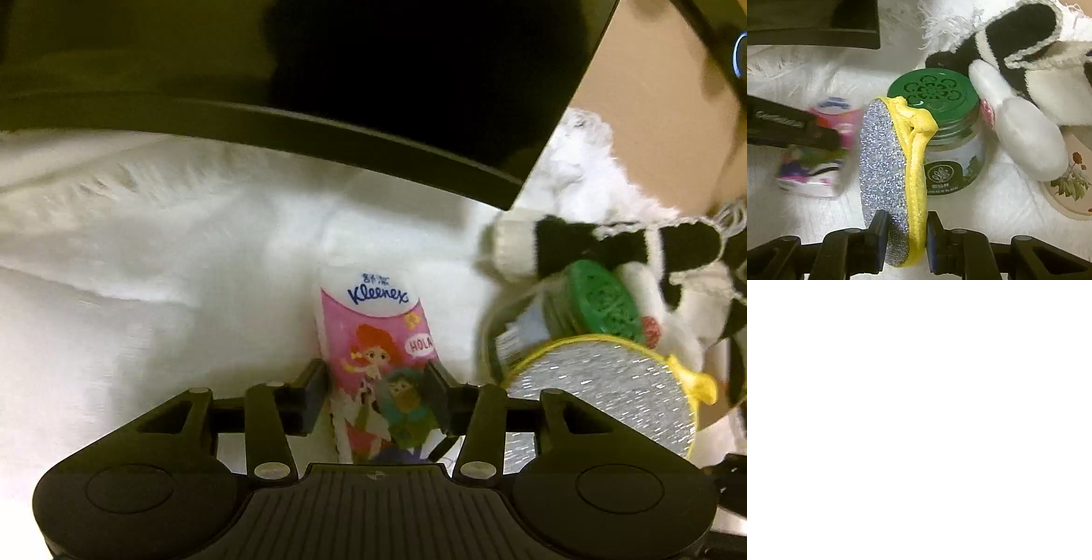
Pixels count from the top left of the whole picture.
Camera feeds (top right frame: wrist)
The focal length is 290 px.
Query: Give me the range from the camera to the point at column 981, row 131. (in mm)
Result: 212mm
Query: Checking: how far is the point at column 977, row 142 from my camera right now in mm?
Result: 210mm
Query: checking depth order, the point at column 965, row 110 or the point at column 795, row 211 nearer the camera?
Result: the point at column 965, row 110
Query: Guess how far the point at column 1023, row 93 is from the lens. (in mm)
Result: 171mm
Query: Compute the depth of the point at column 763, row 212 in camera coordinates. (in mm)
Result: 237mm
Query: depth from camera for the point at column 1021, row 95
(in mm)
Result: 171mm
